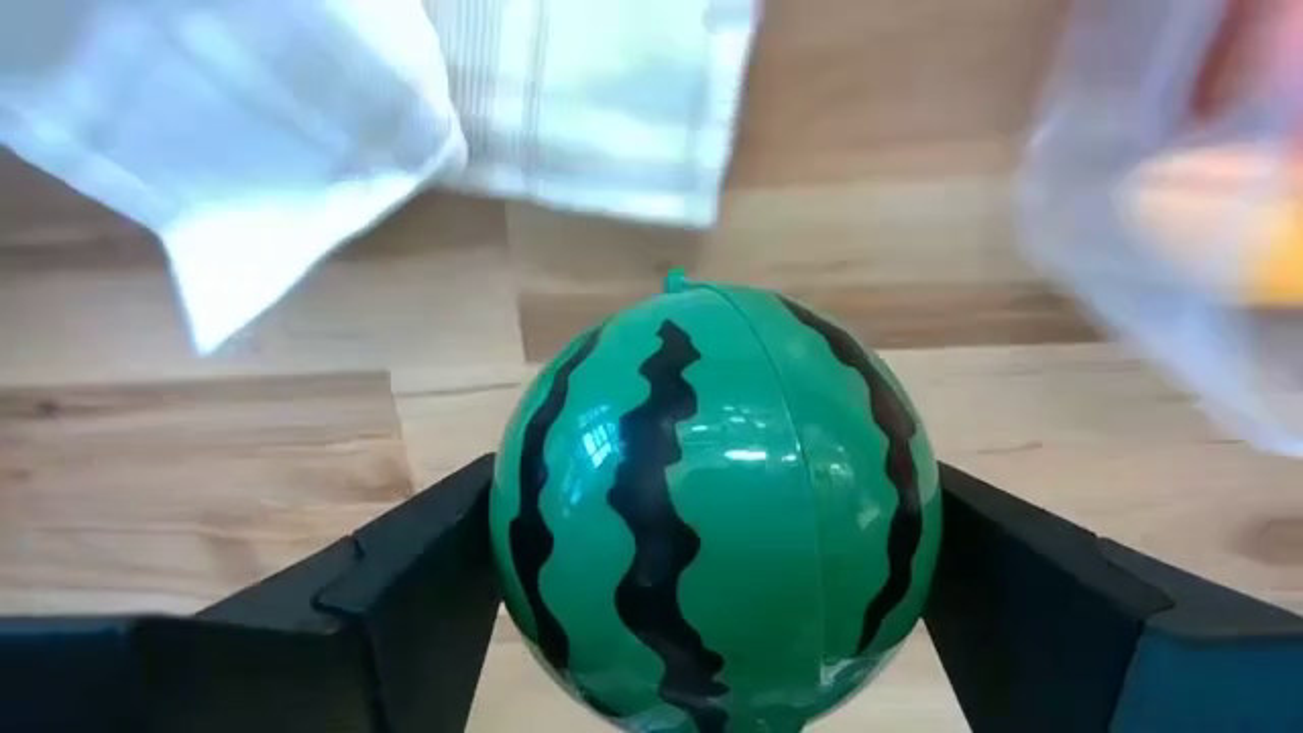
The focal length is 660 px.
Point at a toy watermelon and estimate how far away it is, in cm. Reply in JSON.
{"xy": [717, 510], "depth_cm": 6.9}
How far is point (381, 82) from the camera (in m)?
0.130
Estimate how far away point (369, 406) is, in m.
0.189
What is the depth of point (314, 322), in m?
0.180
